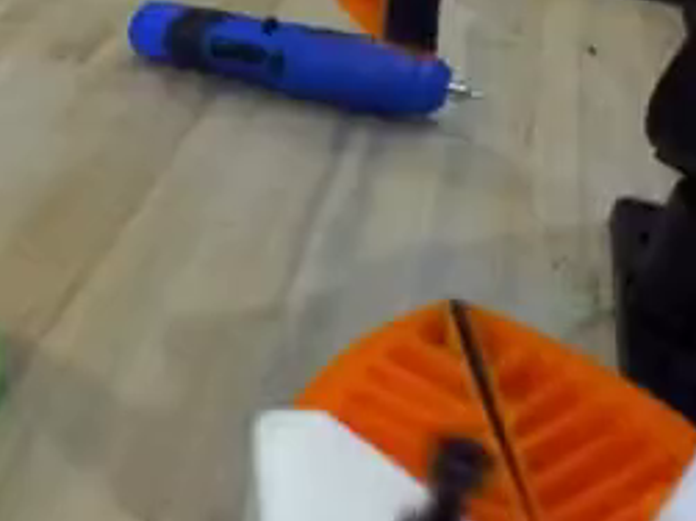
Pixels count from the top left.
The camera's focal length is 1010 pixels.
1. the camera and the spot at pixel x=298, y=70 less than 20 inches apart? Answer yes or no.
no
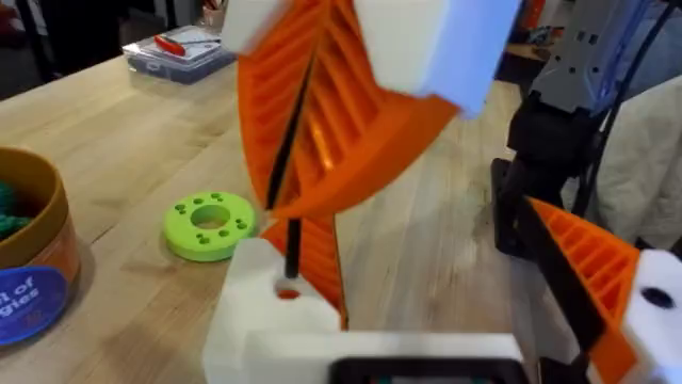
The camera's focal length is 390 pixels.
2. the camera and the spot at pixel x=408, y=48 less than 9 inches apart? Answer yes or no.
yes
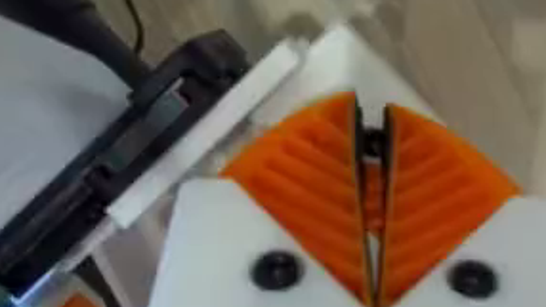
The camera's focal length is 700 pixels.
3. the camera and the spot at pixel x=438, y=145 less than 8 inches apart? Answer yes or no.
yes
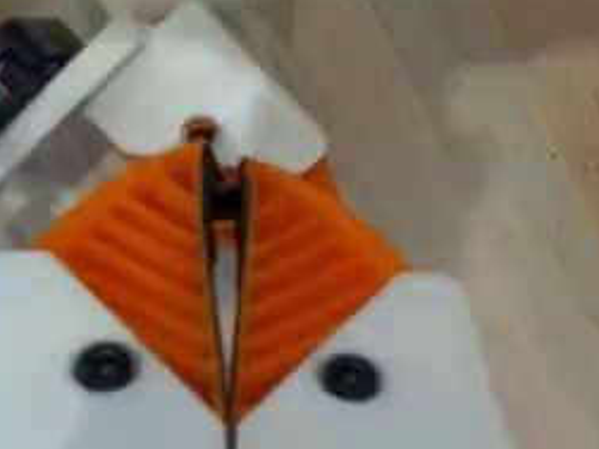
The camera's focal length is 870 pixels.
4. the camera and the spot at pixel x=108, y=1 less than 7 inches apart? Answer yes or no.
no
